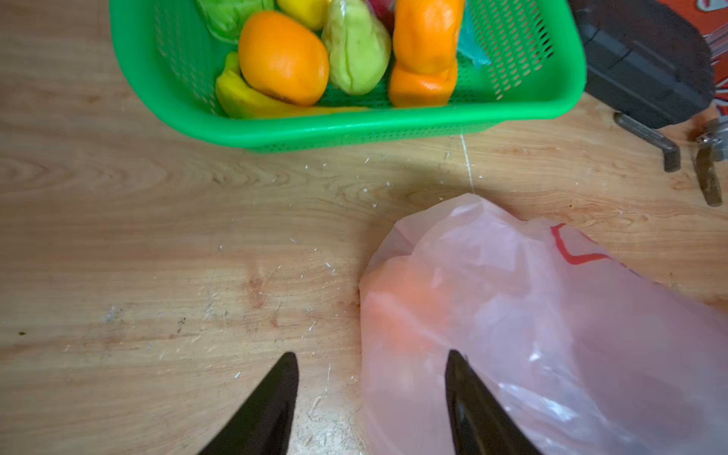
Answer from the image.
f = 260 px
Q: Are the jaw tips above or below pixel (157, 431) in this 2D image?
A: above
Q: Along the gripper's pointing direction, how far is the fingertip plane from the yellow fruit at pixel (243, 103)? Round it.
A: 18 cm
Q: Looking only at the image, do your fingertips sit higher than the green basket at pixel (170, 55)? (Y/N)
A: N
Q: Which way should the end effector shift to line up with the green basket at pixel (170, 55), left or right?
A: left
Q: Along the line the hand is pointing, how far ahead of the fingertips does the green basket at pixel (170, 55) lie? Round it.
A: 14 cm
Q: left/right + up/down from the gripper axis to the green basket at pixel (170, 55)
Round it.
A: 14 cm to the left / 10 cm up
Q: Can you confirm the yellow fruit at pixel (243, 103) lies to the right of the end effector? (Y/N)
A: N
